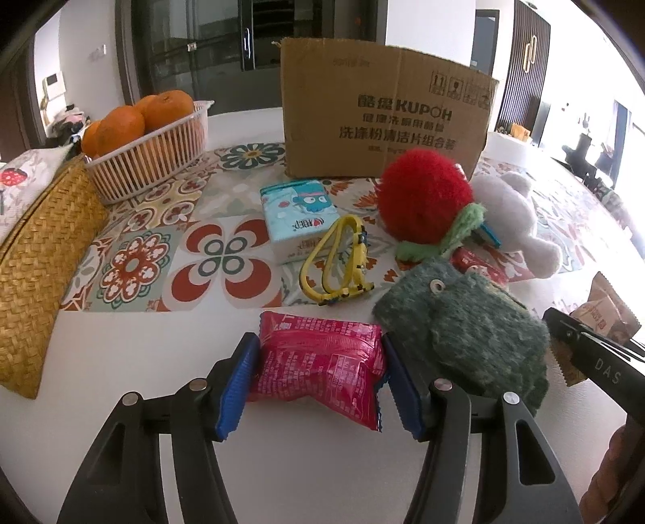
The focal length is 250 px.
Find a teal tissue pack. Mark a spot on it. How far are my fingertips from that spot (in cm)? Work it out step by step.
Where the fingertips would meet: at (319, 338), depth ≈ 13.1 cm
Teal tissue pack: at (301, 211), depth ≈ 17.1 cm
Forward = object depth - fingertip depth = 17.1 - 13.1 = 4.0 cm
Right of the fingertips ≈ -1.3 cm
Down from the fingertips ≈ -7.9 cm
Total distance = sqrt(forward^2 + right^2 + down^2) = sqrt(4.0^2 + (-1.3)^2 + (-7.9)^2) = 8.9 cm
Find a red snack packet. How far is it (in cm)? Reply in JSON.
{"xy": [330, 361], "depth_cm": 9.3}
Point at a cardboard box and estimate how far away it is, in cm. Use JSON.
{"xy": [359, 102], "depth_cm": 18.6}
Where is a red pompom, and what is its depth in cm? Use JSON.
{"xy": [422, 192], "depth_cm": 14.7}
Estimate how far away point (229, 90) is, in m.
0.490
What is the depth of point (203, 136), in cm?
30.4
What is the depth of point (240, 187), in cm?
24.7
